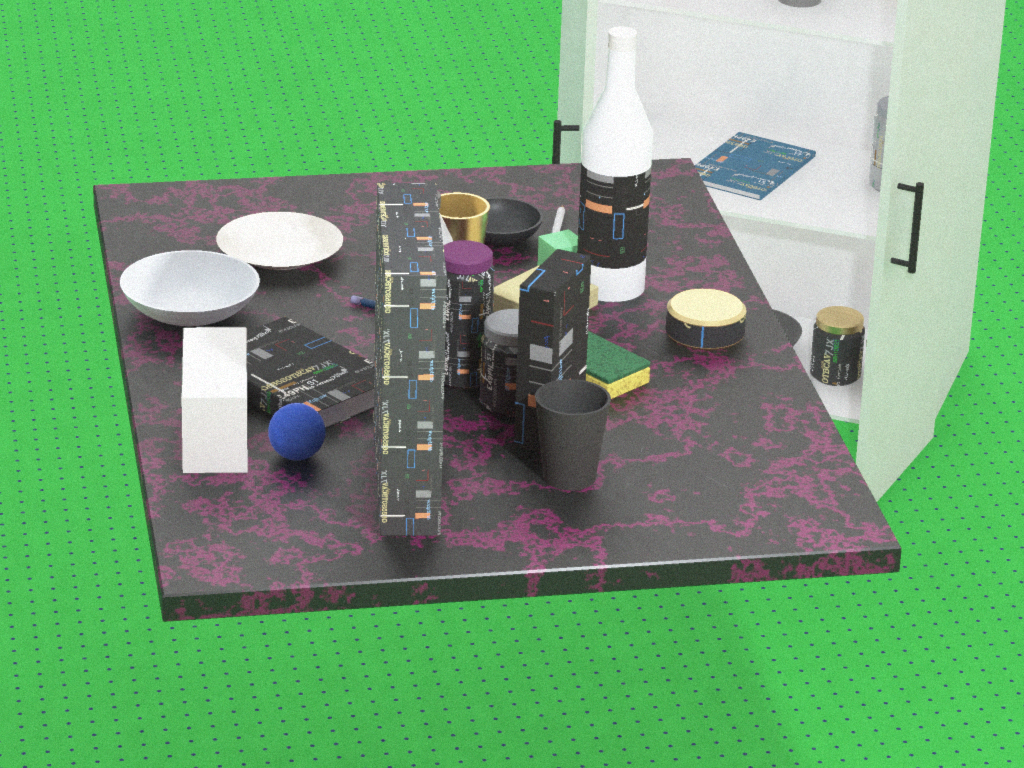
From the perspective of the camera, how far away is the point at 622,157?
11.967ft

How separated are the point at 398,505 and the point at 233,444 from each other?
201 millimetres

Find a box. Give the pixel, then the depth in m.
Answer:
(409, 358), 3.181 m

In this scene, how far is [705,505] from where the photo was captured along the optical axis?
3.341m

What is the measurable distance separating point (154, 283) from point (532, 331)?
20.90 inches

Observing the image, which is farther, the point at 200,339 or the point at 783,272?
the point at 783,272

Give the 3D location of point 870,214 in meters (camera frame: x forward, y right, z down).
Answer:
(4.917, 0.516, -0.244)

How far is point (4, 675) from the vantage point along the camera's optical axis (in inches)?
170.55

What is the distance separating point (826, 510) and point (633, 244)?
0.488m

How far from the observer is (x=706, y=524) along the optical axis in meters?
3.309

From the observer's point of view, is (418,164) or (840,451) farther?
(418,164)

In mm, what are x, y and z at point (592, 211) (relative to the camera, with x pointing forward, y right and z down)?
(3687, 87, -186)

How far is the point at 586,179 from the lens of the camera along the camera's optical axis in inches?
144.84

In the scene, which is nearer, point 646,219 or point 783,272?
point 646,219

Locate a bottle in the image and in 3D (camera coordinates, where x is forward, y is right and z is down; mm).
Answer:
(616, 178), at (3659, 112, -220)

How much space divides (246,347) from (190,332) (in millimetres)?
65

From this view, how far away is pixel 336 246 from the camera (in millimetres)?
3790

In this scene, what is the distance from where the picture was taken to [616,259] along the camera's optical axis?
145.83 inches

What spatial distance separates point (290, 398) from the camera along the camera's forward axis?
136.11 inches
